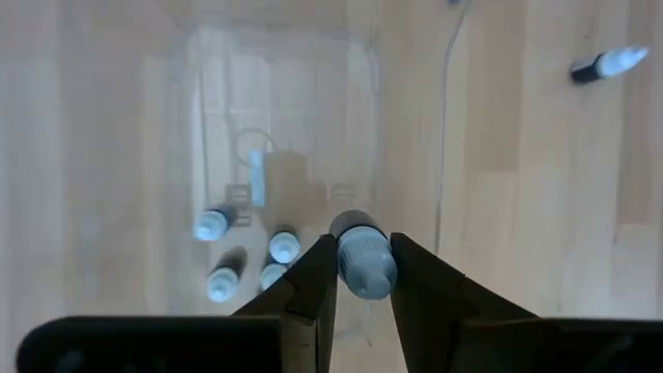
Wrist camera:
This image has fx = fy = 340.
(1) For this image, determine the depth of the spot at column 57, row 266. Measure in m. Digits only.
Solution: 0.22
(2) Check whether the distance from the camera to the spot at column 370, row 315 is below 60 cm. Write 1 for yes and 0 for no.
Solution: 1
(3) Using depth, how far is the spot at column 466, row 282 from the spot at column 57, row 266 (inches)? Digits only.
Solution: 10
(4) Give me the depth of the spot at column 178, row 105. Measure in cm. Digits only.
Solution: 23
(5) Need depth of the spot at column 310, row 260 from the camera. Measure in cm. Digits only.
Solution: 8
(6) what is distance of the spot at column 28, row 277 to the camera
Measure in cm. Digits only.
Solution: 22
